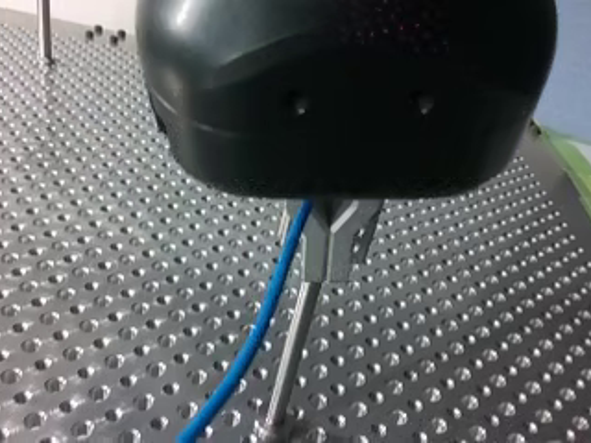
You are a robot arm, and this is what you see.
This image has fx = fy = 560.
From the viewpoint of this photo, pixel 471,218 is 47.2 cm away.
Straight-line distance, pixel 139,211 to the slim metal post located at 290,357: 19.8 cm.
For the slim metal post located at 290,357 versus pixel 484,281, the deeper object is pixel 484,281.
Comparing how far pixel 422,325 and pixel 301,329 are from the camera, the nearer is pixel 301,329.
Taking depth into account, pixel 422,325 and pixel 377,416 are 8.2 cm apart.
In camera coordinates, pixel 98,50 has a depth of 64.6 cm.
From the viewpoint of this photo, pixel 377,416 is 27.1 cm away.
